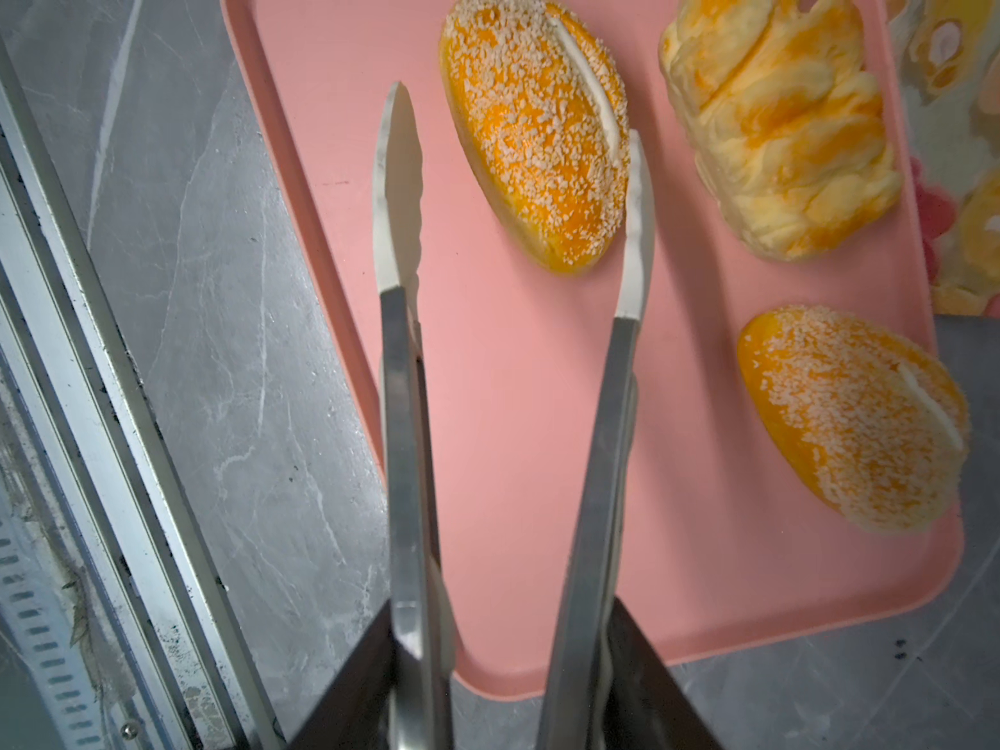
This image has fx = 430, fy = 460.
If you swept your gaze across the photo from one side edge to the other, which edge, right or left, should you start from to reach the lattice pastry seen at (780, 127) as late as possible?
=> left
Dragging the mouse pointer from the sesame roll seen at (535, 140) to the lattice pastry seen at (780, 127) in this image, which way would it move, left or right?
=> right
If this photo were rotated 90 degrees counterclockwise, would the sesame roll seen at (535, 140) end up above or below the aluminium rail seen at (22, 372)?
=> above
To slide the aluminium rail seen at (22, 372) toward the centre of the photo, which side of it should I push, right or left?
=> left
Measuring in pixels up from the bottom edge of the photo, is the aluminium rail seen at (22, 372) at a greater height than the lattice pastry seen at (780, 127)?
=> no
